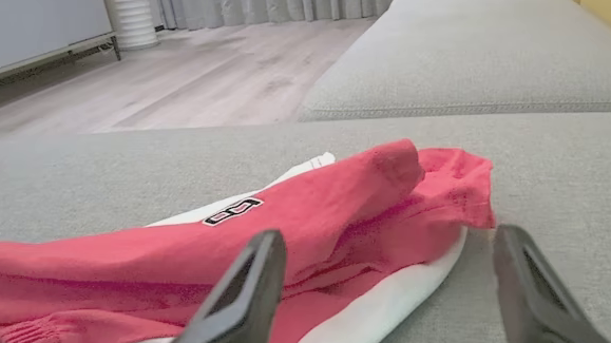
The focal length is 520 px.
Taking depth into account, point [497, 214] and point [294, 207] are 13.9 centimetres apart.
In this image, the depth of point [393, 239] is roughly 24.9 centimetres.
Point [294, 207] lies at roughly 24.4 centimetres from the camera.
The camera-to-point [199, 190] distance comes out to 40.2 centimetres.
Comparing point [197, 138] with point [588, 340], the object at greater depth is point [197, 138].
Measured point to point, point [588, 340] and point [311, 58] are 269.6 centimetres apart.
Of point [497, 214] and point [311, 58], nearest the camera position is point [497, 214].
